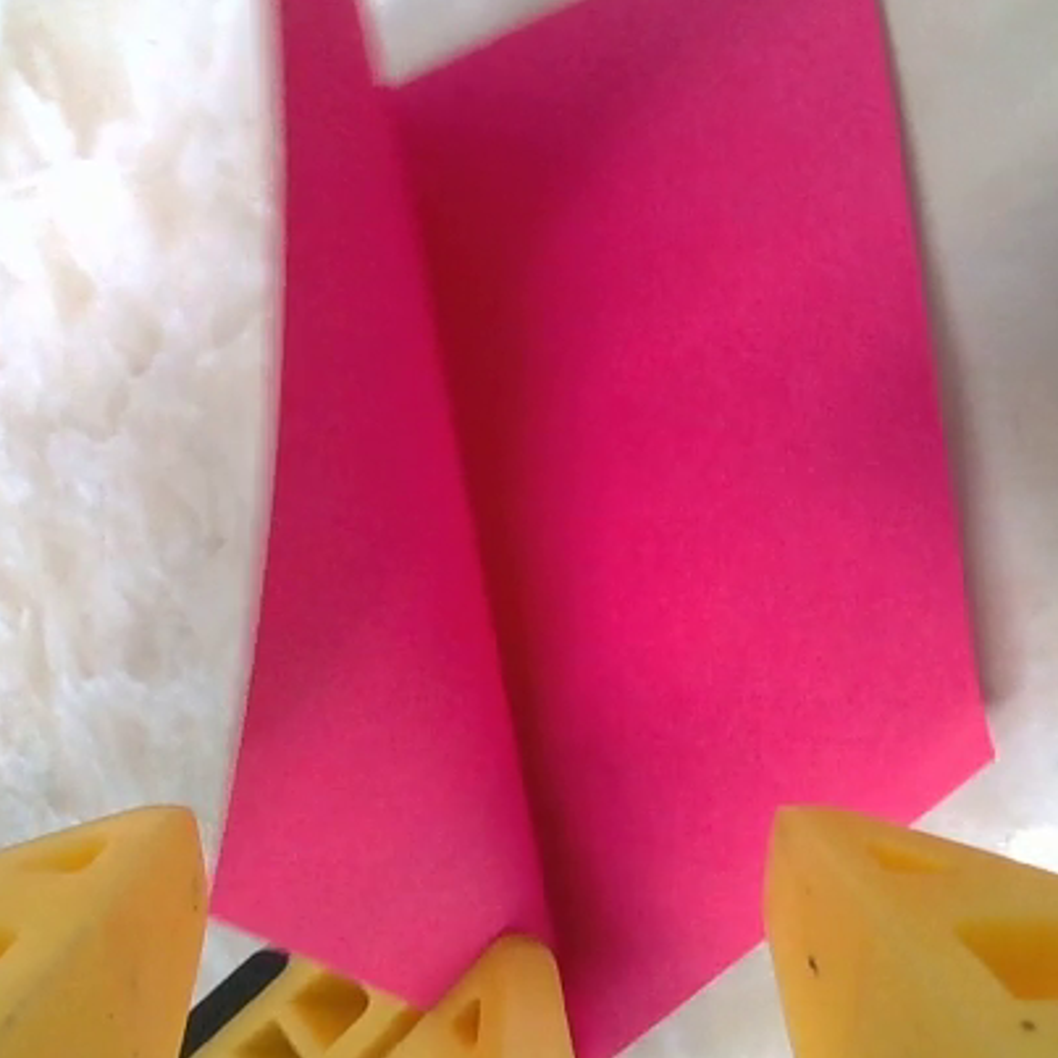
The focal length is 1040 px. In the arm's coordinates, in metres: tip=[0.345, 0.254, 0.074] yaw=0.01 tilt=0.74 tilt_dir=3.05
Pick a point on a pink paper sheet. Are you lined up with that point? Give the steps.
Pink paper sheet: at (694, 479)
Where the gripper would land if lowered straight down: (801, 599)
Error right in the picture ~ -0.017 m
Error up in the picture ~ 0.013 m
Picture right, in the arm's axes = (cos(yaw), sin(yaw)) = (cos(0.01), sin(0.01)) = (1.000, 0.010)
Picture up, in the arm's axes = (-sin(yaw), cos(yaw)) = (-0.010, 1.000)
Move = error right * picture right + error up * picture up = -0.017 * (1.000, 0.010) + 0.013 * (-0.010, 1.000) = (-0.017, 0.013) m
Target = tip + move = (0.345, 0.254) + (-0.017, 0.013) = (0.328, 0.267) m
Length of the move = sqrt((-0.017)**2 + 0.013**2) = 0.021 m
Lined up (within 0.02 m)? 0.021 >= 0.02, so no
